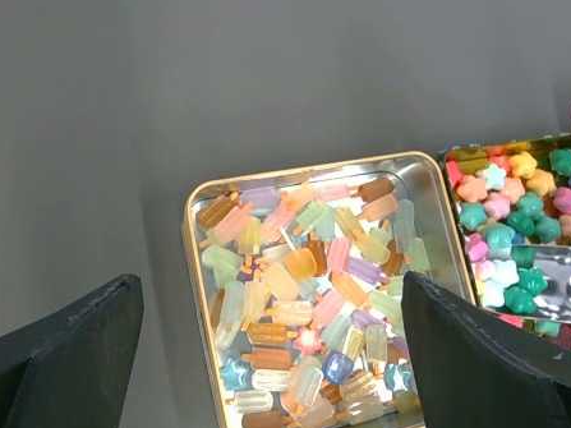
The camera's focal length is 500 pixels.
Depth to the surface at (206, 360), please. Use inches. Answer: 13.6
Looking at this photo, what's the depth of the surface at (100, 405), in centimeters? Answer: 11.1
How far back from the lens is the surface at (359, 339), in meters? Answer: 0.367
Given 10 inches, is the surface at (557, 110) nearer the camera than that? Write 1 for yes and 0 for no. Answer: 0
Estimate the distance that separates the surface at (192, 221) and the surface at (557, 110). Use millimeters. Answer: 347
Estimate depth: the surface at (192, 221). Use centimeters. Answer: 35.3
